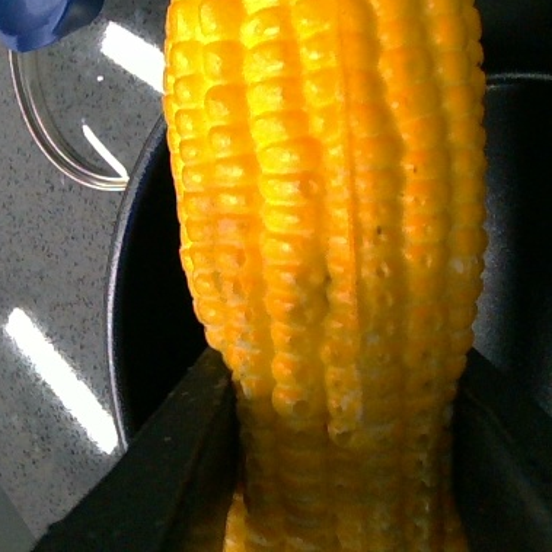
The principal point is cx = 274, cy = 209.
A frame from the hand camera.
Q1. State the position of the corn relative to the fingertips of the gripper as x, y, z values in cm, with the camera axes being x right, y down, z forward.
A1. [-0.2, -3.9, -2.7]

